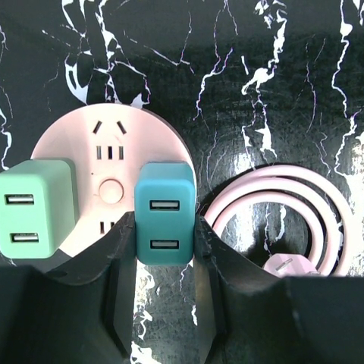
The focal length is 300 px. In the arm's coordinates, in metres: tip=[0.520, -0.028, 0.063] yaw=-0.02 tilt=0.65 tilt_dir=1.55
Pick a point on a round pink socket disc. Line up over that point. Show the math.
Round pink socket disc: at (108, 144)
Where the gripper would land: (166, 223)
Error right in the image ≈ -0.032 m
Error up in the image ≈ 0.037 m
Image right, in the arm's axes = (cos(yaw), sin(yaw)) = (cos(-0.02), sin(-0.02)) = (1.000, -0.020)
Image up, in the arm's axes = (-sin(yaw), cos(yaw)) = (0.020, 1.000)
Move = error right * image right + error up * image up = -0.032 * (1.000, -0.020) + 0.037 * (0.020, 1.000) = (-0.031, 0.038) m
New position = tip + move = (0.520, -0.028) + (-0.031, 0.038) = (0.489, 0.010) m
Distance to move = sqrt((-0.031)^2 + 0.038^2) = 0.049 m
Lined up before the move (within 0.02 m)? 0.049 >= 0.02, so no
